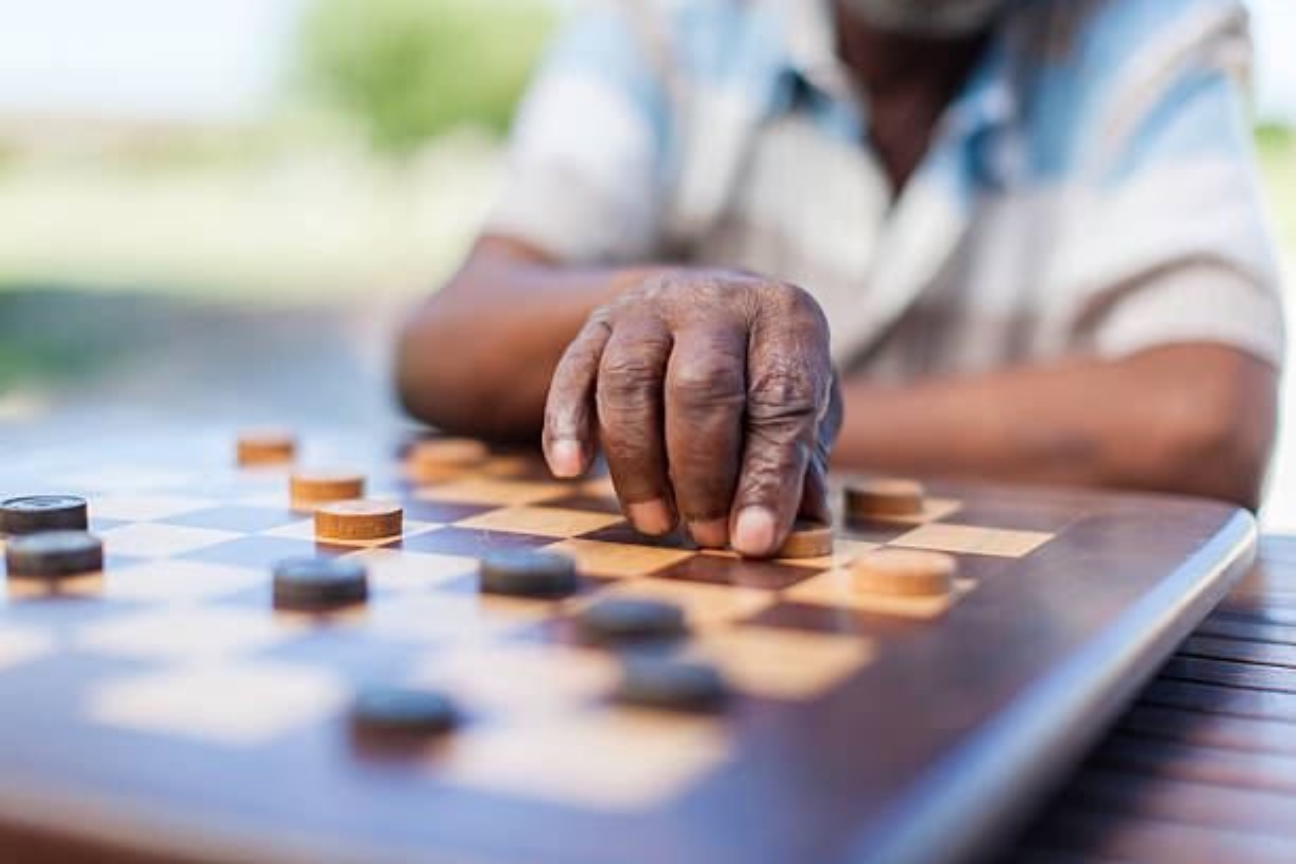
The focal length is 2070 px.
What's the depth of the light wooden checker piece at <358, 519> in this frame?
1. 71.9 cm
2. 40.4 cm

1.

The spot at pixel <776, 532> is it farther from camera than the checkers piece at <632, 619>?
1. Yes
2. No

1.

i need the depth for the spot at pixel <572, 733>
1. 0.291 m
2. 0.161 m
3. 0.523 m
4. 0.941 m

3.

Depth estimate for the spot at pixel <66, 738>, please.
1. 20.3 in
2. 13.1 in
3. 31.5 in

1.

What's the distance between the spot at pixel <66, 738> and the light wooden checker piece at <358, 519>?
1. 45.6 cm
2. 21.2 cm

2.

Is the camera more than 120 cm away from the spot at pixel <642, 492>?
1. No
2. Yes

1.

